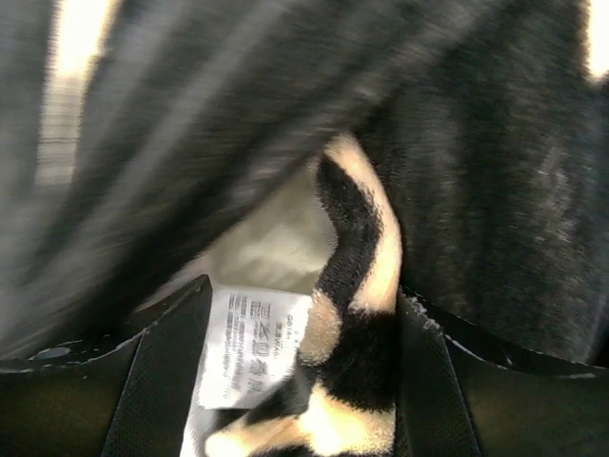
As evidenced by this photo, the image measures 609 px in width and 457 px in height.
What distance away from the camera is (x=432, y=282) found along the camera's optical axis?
0.13 meters

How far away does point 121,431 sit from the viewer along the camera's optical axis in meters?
0.08

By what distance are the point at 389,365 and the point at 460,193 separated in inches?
2.41

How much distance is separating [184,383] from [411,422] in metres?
0.07

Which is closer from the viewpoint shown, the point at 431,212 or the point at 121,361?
the point at 121,361

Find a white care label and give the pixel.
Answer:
[249, 347]

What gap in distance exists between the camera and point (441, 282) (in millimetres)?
126

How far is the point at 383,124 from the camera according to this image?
124mm

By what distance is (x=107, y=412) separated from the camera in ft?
0.24

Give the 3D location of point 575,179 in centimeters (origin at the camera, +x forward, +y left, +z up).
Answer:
(11.2, -8.2, 1.6)

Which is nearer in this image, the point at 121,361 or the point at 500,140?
the point at 121,361

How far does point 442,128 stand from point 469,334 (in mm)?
66

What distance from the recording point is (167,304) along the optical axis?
11.1cm

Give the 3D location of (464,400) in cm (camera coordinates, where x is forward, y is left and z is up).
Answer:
(7.5, -3.2, -3.4)

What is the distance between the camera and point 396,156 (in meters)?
0.12

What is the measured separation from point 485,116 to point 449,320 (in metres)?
0.07

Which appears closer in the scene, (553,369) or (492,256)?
(553,369)

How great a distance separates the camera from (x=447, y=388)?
0.08 m
